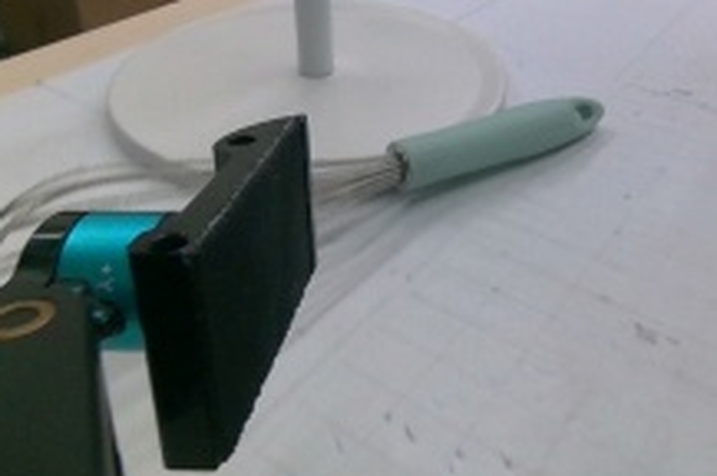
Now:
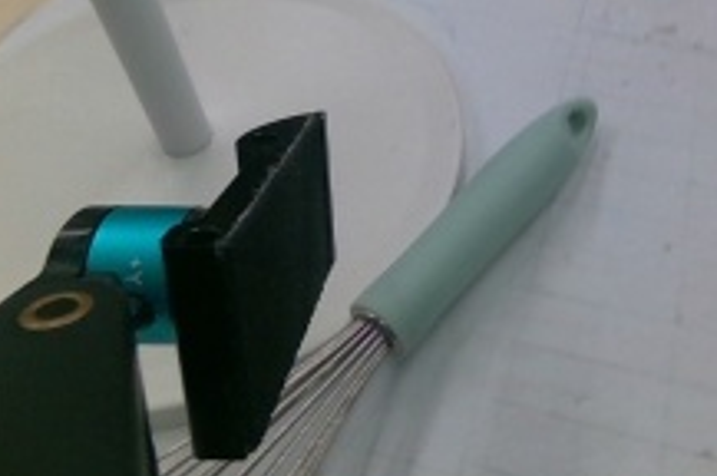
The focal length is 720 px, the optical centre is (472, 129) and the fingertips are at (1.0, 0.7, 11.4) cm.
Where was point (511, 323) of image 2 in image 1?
[493, 206]
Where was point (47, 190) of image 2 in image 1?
[220, 79]
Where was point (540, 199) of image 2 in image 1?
[544, 147]
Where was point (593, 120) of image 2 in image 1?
[598, 116]
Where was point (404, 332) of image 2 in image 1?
[417, 172]
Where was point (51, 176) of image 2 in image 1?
[224, 73]
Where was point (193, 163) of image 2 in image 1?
[316, 83]
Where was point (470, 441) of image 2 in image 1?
[439, 251]
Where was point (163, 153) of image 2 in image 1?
[299, 74]
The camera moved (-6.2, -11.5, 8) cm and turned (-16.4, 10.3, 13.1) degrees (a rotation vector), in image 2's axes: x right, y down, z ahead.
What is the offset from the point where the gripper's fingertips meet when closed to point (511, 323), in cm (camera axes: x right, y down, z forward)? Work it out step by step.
Match in image 1: (493, 206)
Lens distortion: small
With the camera's turn undone = (493, 206) rotated by (16.4, -10.3, -13.1) degrees = (356, 7)
Parallax in y = 7 - 323 = -316 px
Pixels from centre = 7 - 129 = -122 px
Depth = (focal length × move down - pixels from centre × move ahead) / parallax = (720 × (-11.5) - (-122) × 8) / (-316) = (-8280 - (-976)) / (-316) = -7304 / (-316) = 23.1 cm
Right of the camera = (x - centre x) × depth / focal length = (511 - 472) × 23.1 / 720 = 1.3 cm
Down from the camera = (y - centre y) × depth / focal length = (323 - 129) × 23.1 / 720 = 6.2 cm
From the fingertips = (right, down, depth) - fingertips = (1.3, 6.2, 23.1) - (1.0, 0.7, 11.4) = (0.3, 5.5, 11.7) cm
Is that point where the fingertips would close? no
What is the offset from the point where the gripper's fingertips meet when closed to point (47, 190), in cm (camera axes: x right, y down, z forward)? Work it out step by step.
Match in image 1: (220, 79)
Lens distortion: small
With the camera's turn undone = (220, 79) rotated by (16.4, -10.3, -13.1) degrees = (13, -66)
Parallax in y = -66 - 190 = -256 px
Pixels from centre = -66 - 129 = -195 px
Depth = (focal length × move down - pixels from centre × move ahead) / parallax = (720 × (-11.5) - (-195) × 8) / (-256) = (-8280 - (-1560)) / (-256) = -6720 / (-256) = 26.2 cm
Right of the camera = (x - centre x) × depth / focal length = (47 - 472) × 26.2 / 720 = -15.5 cm
Down from the camera = (y - centre y) × depth / focal length = (190 - 129) × 26.2 / 720 = 2.2 cm
From the fingertips = (right, down, depth) - fingertips = (-15.5, 2.2, 26.2) - (1.0, 0.7, 11.4) = (-16.5, 1.5, 14.8) cm
Is that point where the fingertips would close? no
